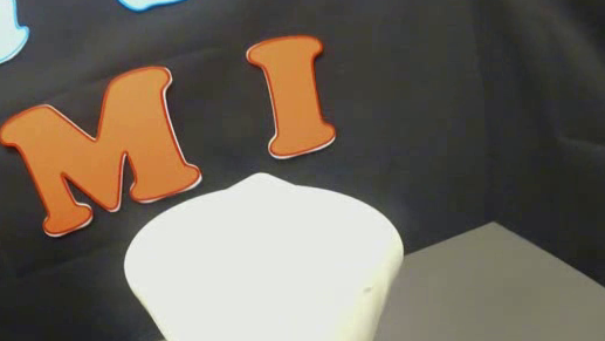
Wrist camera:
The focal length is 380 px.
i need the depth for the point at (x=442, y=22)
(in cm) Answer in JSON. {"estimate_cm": 98.5}
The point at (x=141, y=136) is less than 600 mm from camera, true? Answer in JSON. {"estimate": false}
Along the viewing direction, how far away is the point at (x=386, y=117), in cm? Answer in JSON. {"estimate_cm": 101.9}
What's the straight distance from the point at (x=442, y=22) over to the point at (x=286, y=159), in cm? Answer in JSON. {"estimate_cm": 67.2}
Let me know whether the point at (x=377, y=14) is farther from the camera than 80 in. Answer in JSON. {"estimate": false}
